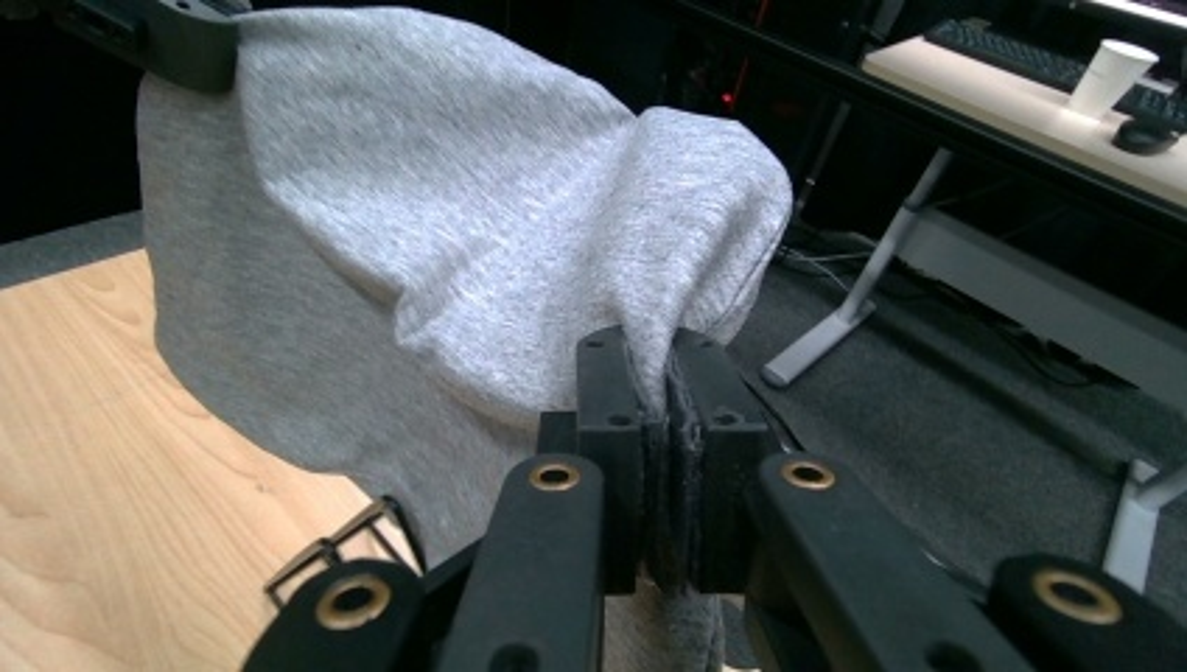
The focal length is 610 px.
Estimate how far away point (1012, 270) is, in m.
1.35
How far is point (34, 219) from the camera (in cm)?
103.8
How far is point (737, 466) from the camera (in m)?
0.08
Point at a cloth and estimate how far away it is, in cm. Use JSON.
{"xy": [463, 211], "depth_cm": 17.4}
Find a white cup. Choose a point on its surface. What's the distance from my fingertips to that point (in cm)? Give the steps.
Where the fingertips would meet: pixel (640, 371), depth ~ 11.2 cm
White cup: pixel (1112, 71), depth ~ 90.2 cm
Forward = object depth - fingertip depth = 90.2 - 11.2 = 79.0 cm
Right of the fingertips ~ 76.7 cm
Down from the fingertips ~ -40.0 cm
Total distance = sqrt(forward**2 + right**2 + down**2) = sqrt(79.0**2 + 76.7**2 + (-40.0)**2) = 117.1 cm
